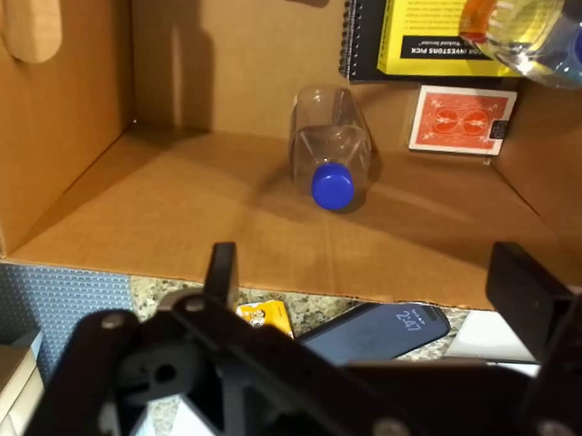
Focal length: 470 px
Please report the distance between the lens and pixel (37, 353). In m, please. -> Roughly 1.880 m from the viewpoint.
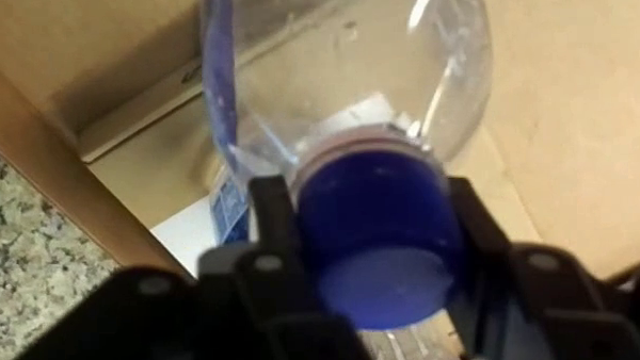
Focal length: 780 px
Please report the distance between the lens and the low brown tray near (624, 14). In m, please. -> Roughly 0.387 m from the viewpoint.
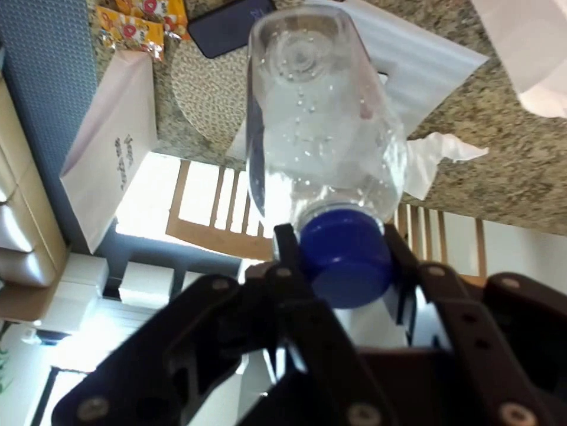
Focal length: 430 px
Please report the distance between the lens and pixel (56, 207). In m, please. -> Roughly 2.990 m from the viewpoint.
